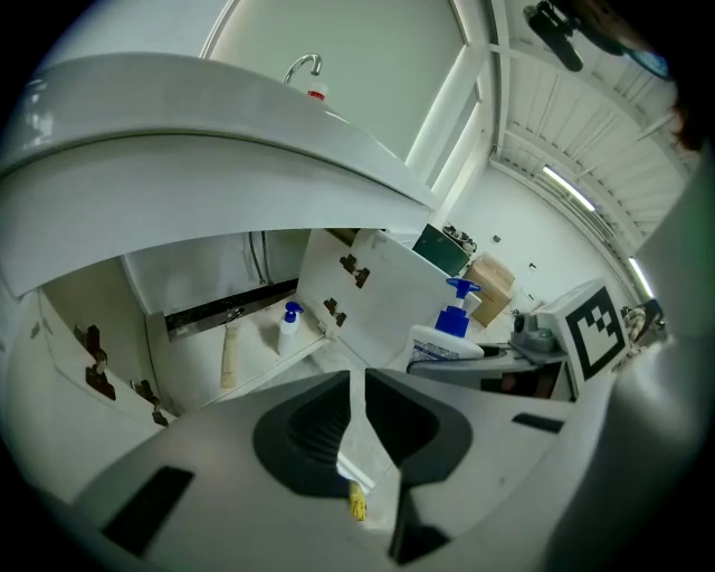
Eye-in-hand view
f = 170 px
Does the gap between the lens and pixel (292, 143) exceed 20 centimeters?
Answer:
no
Where along the depth axis is the blue cap seen at (291, 316), counting from the camera? Answer "missing" if you can't see it.
Answer:
about 43.2 centimeters
How far does the camera sit from pixel (469, 201)?
Answer:
about 358.1 centimeters
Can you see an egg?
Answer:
no
